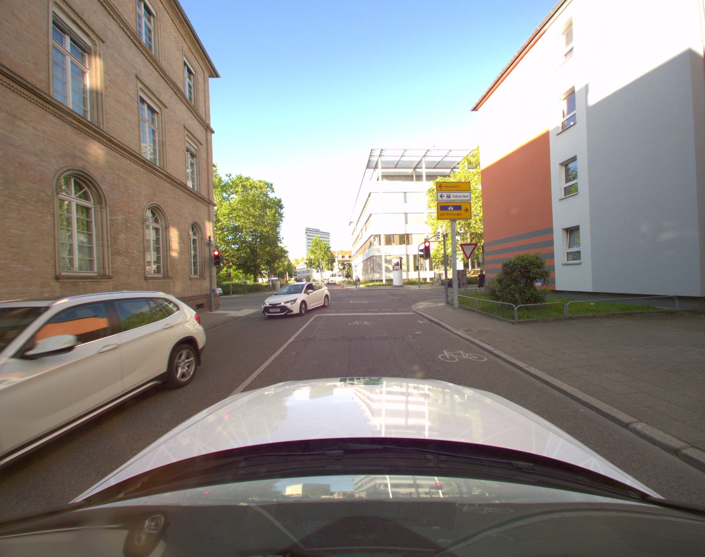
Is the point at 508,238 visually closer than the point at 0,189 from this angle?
No

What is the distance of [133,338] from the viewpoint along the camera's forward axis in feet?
10.8

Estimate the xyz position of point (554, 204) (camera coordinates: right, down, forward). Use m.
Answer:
(8.74, -3.18, 11.70)

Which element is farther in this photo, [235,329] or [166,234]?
[166,234]

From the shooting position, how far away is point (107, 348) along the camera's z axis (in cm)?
290

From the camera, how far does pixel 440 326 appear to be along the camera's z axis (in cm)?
851

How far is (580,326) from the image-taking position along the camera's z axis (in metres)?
6.63

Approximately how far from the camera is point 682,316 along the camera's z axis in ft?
23.4

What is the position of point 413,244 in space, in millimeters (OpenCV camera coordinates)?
(10163, -5887, 47926)

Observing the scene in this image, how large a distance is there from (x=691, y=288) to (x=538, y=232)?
19.1ft

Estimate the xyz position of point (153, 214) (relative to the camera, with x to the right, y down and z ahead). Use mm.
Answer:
(-8228, -2463, 10630)

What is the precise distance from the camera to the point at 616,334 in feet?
18.7

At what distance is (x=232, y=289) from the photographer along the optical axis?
3363 centimetres

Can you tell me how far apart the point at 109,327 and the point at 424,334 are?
6.44 metres

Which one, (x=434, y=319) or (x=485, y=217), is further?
(x=485, y=217)

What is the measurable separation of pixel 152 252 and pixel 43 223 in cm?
410

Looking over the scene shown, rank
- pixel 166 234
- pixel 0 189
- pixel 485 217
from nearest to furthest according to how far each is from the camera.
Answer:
pixel 0 189, pixel 166 234, pixel 485 217

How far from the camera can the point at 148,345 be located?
135 inches

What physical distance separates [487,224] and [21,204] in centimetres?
1912

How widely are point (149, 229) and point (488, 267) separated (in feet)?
58.0

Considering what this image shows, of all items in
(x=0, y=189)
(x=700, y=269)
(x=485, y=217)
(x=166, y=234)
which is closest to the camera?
(x=0, y=189)

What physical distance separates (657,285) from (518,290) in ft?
13.1

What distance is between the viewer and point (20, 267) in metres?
5.62
